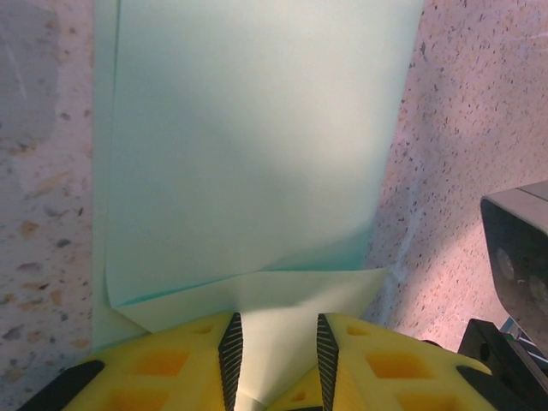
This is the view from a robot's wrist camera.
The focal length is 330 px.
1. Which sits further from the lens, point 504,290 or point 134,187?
point 504,290
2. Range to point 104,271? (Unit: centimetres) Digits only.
6.6
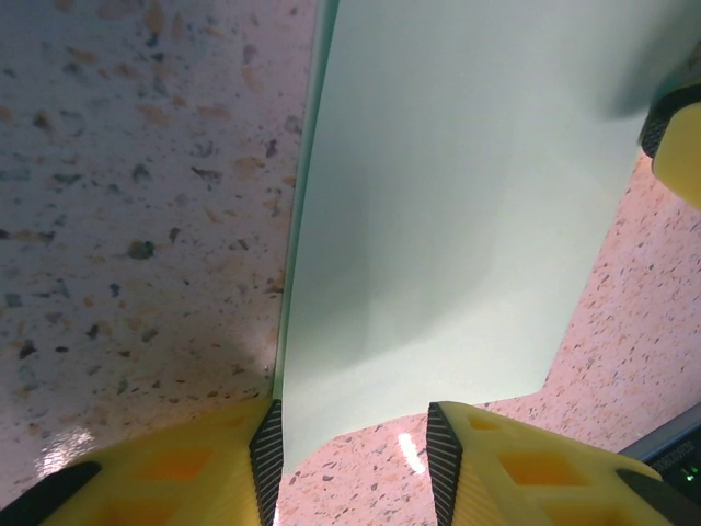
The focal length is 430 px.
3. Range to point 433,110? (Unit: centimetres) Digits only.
7.7
